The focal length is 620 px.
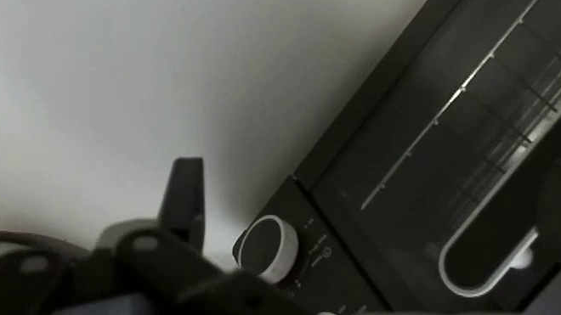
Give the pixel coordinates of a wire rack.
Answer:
(490,56)

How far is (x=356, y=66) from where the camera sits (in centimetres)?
43.0

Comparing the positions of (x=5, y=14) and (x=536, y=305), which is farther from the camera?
(x=5, y=14)

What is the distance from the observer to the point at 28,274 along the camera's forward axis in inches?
4.09

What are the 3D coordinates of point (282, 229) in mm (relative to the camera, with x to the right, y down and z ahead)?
(1, 44, 385)

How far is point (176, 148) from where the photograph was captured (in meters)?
0.42

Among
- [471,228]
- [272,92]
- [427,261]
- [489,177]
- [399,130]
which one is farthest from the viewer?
[272,92]

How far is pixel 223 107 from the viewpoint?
419mm

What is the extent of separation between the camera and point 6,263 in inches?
4.22

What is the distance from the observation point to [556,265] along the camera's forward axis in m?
0.27

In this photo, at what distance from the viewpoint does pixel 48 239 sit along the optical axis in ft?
1.40

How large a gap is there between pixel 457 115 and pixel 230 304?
0.30m

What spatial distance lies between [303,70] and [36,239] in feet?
0.70

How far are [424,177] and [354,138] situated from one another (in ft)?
0.19

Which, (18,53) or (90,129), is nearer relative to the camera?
(18,53)

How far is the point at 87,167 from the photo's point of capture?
0.41 meters

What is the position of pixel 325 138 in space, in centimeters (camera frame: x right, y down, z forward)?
(3.0, -1.3, 42.0)

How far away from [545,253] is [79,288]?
0.21 m
